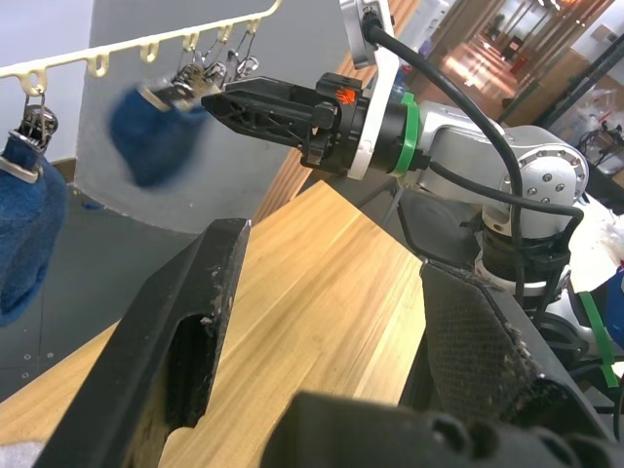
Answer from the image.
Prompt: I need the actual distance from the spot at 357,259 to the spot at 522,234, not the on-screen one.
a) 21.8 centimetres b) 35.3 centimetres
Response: b) 35.3 centimetres

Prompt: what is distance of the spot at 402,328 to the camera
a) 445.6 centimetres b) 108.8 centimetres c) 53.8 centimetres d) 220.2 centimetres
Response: c) 53.8 centimetres

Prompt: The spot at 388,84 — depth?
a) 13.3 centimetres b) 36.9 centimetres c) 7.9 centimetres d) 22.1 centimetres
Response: d) 22.1 centimetres

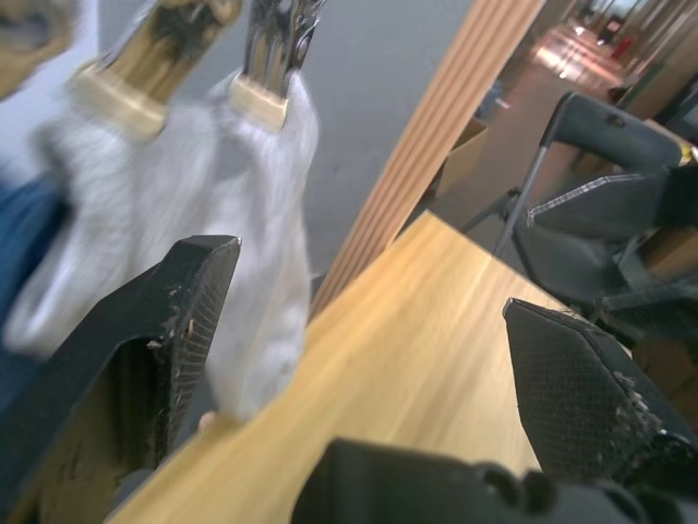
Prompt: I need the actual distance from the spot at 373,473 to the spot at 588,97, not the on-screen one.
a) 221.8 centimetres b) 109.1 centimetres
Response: b) 109.1 centimetres

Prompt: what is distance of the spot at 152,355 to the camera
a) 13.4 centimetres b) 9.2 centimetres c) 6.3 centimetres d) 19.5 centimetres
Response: c) 6.3 centimetres

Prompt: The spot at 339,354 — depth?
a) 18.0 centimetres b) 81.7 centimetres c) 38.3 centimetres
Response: c) 38.3 centimetres

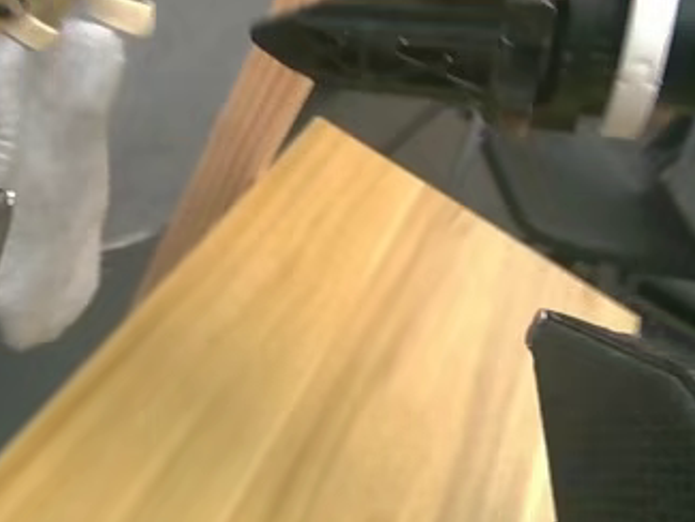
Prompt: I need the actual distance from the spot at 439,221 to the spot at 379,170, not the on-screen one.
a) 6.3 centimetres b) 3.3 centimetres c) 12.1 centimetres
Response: a) 6.3 centimetres

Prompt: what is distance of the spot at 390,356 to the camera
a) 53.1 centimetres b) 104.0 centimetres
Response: a) 53.1 centimetres

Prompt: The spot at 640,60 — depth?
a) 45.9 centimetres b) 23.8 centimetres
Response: b) 23.8 centimetres

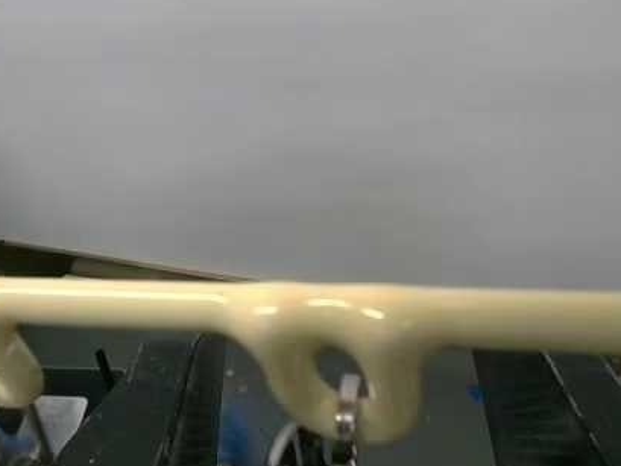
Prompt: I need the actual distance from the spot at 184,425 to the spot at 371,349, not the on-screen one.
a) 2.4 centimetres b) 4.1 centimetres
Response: a) 2.4 centimetres

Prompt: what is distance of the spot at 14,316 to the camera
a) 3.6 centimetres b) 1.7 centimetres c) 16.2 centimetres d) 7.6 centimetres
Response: d) 7.6 centimetres

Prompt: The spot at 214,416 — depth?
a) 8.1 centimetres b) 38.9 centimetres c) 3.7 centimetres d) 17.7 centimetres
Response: a) 8.1 centimetres

